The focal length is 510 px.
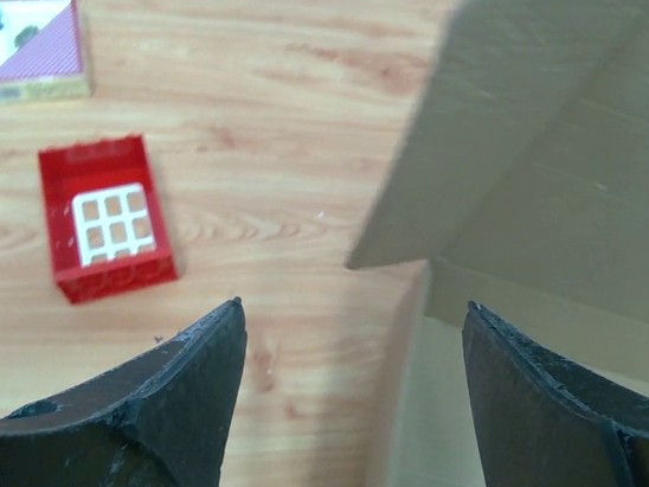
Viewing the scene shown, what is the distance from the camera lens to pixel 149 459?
0.265 feet

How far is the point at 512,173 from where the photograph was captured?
19.1 centimetres

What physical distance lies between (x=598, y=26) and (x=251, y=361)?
250 mm

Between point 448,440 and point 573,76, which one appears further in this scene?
point 448,440

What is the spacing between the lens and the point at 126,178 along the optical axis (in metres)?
0.364

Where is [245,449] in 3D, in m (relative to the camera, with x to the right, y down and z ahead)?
(-0.043, 0.114, 0.284)

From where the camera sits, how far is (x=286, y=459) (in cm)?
28.3

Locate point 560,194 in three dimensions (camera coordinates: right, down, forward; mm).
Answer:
(93, -19, 196)

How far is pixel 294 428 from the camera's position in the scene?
29.2cm

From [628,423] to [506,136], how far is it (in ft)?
0.388

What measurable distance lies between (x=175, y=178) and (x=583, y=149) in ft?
0.919

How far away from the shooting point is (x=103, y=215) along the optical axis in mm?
349

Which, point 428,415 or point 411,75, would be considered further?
point 411,75

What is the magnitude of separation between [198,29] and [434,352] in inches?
13.41

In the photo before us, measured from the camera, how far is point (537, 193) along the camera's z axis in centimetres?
19.9

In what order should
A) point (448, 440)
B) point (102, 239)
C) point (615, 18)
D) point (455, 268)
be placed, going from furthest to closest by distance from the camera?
1. point (102, 239)
2. point (448, 440)
3. point (455, 268)
4. point (615, 18)

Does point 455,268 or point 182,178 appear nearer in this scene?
point 455,268

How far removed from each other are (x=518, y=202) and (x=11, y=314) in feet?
0.948

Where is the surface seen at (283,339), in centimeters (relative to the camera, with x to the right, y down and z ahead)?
(-2.5, 6.0, 31.9)

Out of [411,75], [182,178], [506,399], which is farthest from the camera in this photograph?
[411,75]

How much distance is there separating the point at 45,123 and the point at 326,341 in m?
0.260

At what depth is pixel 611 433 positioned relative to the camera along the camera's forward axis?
62mm

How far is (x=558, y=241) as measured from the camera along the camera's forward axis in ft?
0.730
